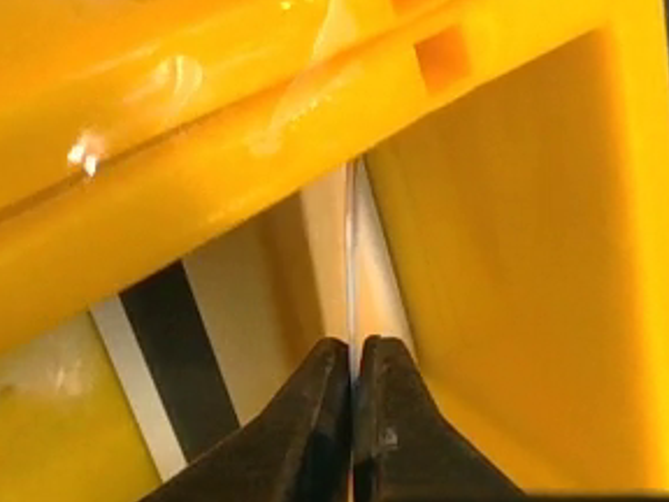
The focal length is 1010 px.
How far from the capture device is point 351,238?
0.191 meters

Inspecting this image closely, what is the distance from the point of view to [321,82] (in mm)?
102

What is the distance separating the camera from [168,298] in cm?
18.8

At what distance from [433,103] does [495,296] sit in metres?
0.072

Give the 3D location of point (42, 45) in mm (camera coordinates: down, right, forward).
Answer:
(-19, -27, 95)

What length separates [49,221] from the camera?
9.3cm

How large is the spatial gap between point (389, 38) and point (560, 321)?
73 mm

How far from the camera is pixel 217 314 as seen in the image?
19.4 cm

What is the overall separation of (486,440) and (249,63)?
121 mm

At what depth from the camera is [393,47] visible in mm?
105

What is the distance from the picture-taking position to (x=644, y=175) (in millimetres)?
134

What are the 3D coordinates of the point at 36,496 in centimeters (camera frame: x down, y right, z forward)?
(4.5, -5.4, 19.0)

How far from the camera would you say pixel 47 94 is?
90 mm

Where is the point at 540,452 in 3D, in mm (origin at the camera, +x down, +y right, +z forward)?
(38, 39, 189)

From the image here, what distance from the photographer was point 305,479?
0.091 metres

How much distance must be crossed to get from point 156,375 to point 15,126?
109mm
